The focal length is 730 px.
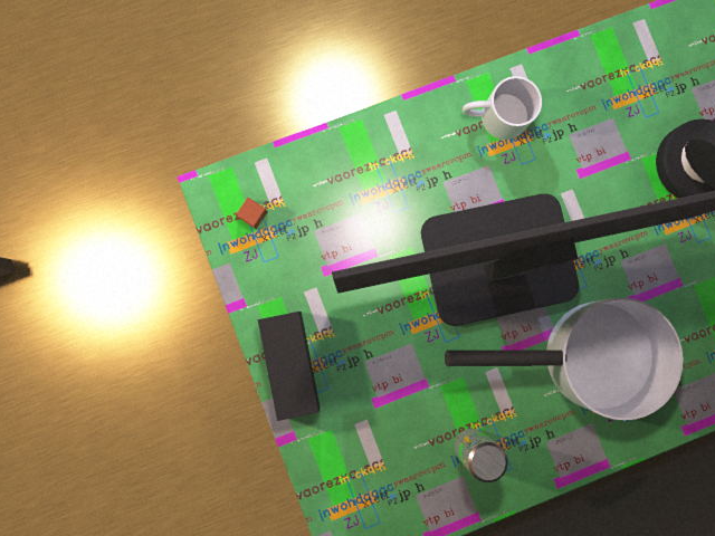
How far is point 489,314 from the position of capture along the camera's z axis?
1.097 meters

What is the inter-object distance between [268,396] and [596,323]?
0.507 meters

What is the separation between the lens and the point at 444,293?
109.9 centimetres

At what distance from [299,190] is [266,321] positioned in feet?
0.691

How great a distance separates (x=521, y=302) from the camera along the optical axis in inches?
43.28

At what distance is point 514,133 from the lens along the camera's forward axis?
109.3cm

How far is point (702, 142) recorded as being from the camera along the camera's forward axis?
3.195ft

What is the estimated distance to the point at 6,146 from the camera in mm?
1901

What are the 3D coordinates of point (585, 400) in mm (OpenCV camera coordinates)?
(345, 200, 1095)

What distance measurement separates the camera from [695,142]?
987 millimetres

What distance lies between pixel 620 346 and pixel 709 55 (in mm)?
486

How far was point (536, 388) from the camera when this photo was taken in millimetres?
1100

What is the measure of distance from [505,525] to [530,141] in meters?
0.596

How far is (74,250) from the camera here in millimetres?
1883

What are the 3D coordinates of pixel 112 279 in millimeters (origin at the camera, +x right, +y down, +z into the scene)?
(-622, 30, 1879)

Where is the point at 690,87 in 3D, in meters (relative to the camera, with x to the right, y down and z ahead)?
(0.526, -0.284, 1.139)

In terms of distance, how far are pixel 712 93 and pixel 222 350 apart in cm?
125.7
